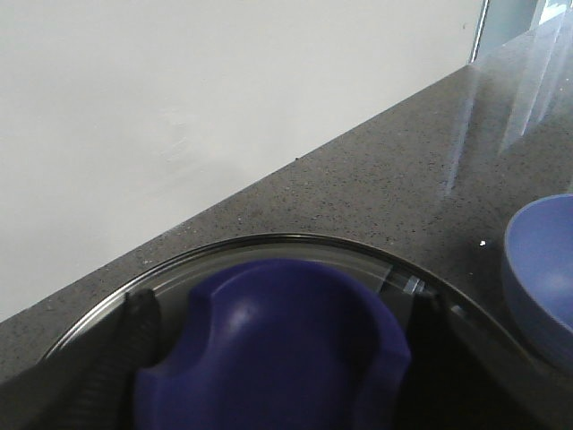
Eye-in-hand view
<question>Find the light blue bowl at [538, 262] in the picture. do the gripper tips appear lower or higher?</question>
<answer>Lower</answer>
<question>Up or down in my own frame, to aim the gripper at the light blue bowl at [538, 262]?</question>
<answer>Down</answer>
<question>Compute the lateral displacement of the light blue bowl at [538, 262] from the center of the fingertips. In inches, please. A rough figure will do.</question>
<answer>Right 8 inches</answer>
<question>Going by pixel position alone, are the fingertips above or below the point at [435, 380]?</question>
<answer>Above</answer>
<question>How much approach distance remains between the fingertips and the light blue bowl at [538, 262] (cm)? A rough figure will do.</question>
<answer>Approx. 21 centimeters</answer>
